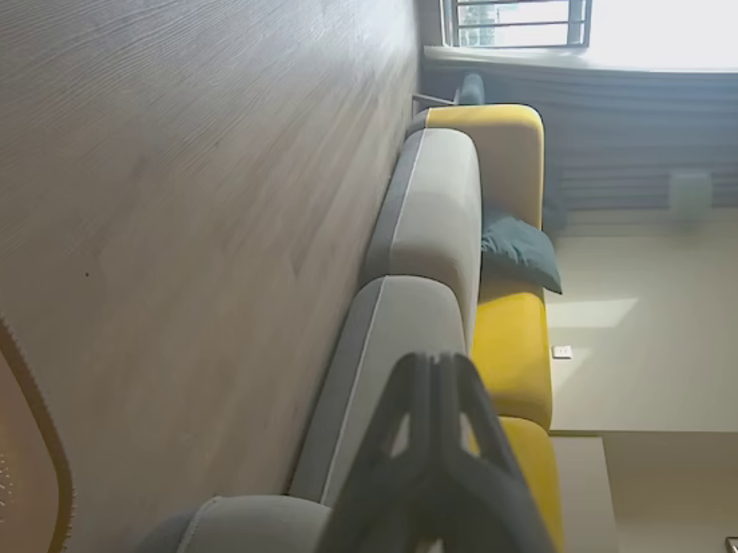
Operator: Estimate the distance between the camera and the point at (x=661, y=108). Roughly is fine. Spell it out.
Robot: Three hundred sixty-two centimetres
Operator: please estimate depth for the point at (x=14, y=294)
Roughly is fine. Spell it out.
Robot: Seventy-one centimetres
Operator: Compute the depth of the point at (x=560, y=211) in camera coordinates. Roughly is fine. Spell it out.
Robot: Three hundred ninety-eight centimetres
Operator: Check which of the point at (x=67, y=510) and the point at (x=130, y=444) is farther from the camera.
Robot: The point at (x=130, y=444)
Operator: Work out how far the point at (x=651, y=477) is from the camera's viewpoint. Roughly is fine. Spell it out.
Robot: Two hundred seventy centimetres
